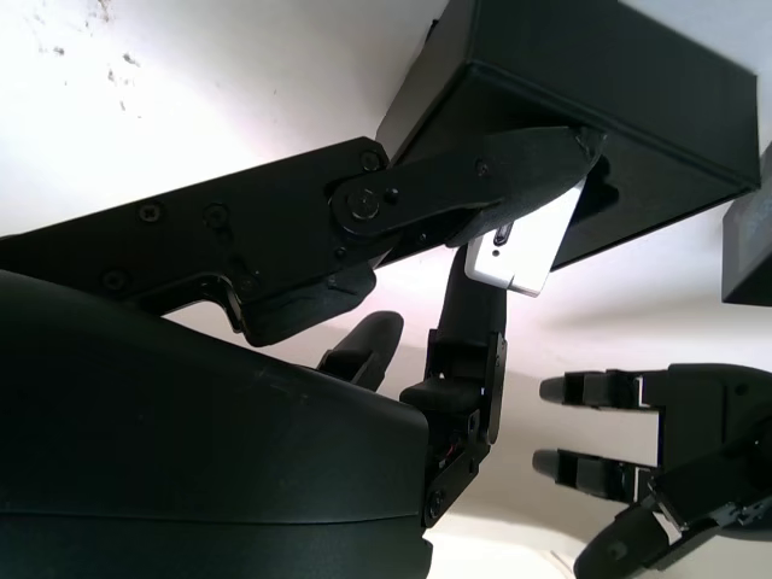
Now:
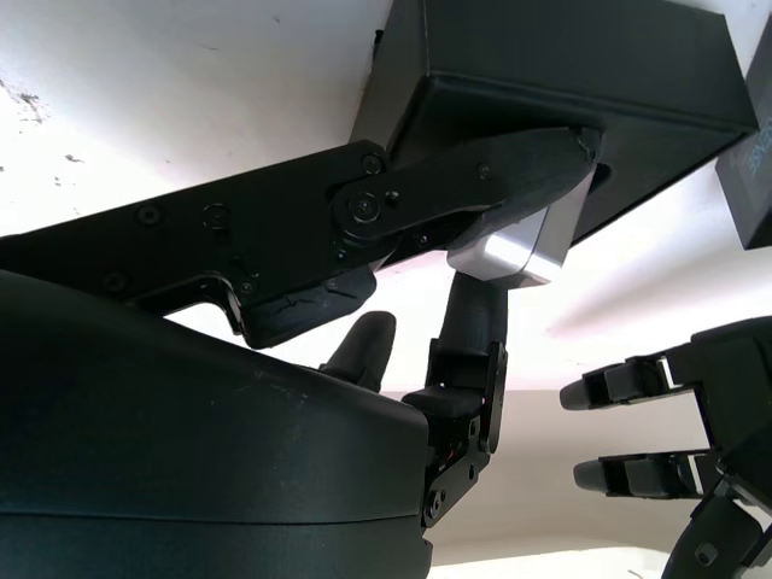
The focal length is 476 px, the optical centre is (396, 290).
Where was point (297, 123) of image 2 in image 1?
[343, 82]
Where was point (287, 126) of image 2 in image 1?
[333, 82]
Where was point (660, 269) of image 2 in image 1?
[651, 295]
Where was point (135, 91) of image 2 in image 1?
[201, 17]
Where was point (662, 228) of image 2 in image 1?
[661, 260]
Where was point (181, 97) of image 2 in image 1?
[242, 33]
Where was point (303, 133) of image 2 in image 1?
[346, 92]
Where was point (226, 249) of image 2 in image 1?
on the gripper
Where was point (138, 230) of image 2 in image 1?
on the gripper
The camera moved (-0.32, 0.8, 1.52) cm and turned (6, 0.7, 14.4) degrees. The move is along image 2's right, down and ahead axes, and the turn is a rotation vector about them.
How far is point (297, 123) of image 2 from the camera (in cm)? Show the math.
Same point in image 1: (343, 82)
Lens distortion: small
With the camera's turn undone = (343, 82) rotated by (-6, -0.7, -14.4) degrees = (297, 158)
Disparity in y = 158 - 123 = 35 px
Pixels from centre = 158 - 290 = -132 px
Depth = (focal length * move down - pixels from centre * move ahead) / disparity = (476 * 0.8 - (-132) * 1.52) / 35 = (380.8 - (-200.64)) / 35 = 581.44 / 35 = 16.6 cm
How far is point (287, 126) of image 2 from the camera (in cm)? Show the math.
Same point in image 1: (333, 82)
Lens distortion: small
With the camera's turn undone = (333, 82) rotated by (-6, -0.7, -14.4) degrees = (288, 160)
Disparity in y = 160 - 126 = 34 px
Pixels from centre = 160 - 290 = -130 px
Depth = (focal length * move down - pixels from centre * move ahead) / disparity = (476 * 0.8 - (-130) * 1.52) / 34 = (380.8 - (-197.6)) / 34 = 578.4 / 34 = 17.0 cm
